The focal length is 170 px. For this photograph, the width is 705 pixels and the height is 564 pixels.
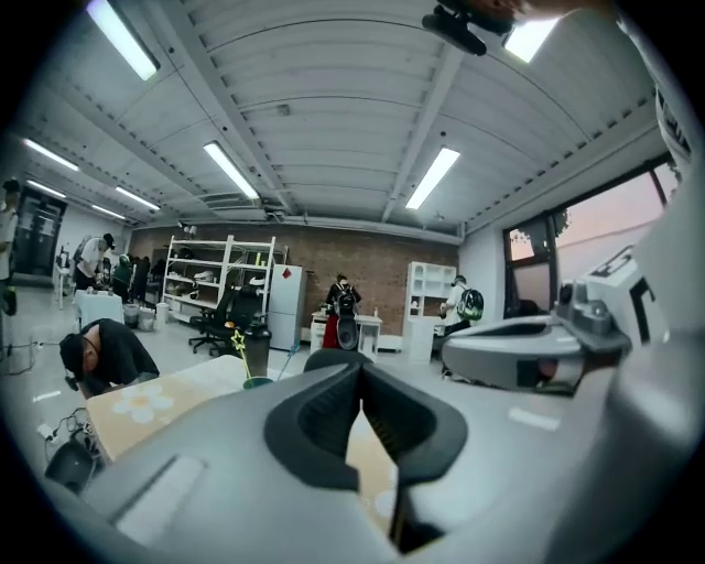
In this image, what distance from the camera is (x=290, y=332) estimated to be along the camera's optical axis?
2632 mm

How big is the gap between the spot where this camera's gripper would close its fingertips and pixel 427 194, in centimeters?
234.7

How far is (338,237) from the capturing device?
3.410m

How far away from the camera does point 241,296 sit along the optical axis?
2394 mm

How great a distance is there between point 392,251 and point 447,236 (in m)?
1.191

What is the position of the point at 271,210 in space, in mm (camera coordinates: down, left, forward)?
(-1423, 1737, 2979)

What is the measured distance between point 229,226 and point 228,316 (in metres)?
2.409

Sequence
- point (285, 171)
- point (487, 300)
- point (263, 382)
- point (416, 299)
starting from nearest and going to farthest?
point (263, 382) → point (285, 171) → point (487, 300) → point (416, 299)

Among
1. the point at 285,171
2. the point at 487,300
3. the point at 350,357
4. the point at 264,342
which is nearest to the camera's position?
the point at 264,342

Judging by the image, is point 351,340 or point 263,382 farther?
point 351,340

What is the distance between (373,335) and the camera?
2.981 metres

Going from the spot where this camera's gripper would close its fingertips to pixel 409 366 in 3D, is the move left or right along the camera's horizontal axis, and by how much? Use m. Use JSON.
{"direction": "right", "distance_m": 0.865}

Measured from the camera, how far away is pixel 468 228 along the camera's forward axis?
3.078 meters

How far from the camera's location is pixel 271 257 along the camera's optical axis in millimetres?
2665

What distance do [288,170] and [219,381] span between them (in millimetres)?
2720

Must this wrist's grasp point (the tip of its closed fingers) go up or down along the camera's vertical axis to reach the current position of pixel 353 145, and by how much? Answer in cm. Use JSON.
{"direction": "up", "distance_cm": 167.0}

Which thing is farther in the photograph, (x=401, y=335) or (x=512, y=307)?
(x=401, y=335)

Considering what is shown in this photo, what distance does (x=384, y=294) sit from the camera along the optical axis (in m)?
3.373

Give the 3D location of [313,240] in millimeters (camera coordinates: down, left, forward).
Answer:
(-862, 937, 3376)

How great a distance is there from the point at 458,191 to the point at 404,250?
62.50 inches

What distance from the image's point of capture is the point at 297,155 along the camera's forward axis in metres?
1.840

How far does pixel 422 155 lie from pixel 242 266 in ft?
10.784

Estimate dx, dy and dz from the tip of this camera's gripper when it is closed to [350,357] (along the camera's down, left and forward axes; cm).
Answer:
(39.5, 5.0, 82.0)

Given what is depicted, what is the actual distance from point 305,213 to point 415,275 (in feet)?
8.075

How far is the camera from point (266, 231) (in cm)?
333.3

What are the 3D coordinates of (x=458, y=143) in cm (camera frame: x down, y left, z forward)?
(-153.7, -111.9, 136.2)
